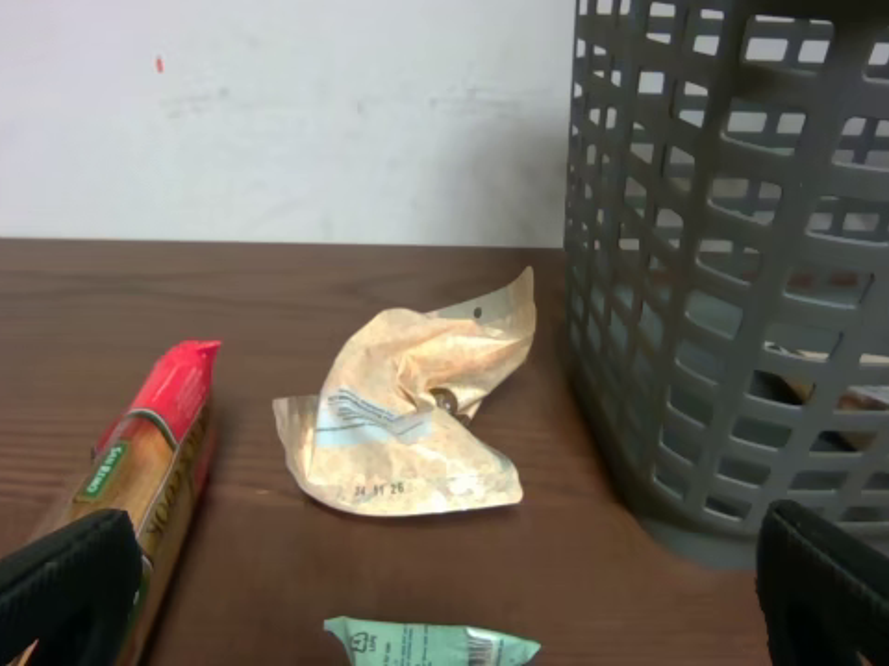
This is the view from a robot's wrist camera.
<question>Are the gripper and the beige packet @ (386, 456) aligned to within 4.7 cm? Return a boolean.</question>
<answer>false</answer>
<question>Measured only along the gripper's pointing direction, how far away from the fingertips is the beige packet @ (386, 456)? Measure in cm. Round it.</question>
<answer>about 17 cm</answer>
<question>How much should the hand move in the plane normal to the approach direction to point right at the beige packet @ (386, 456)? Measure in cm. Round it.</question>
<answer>2 cm to the left and 11 cm down</answer>
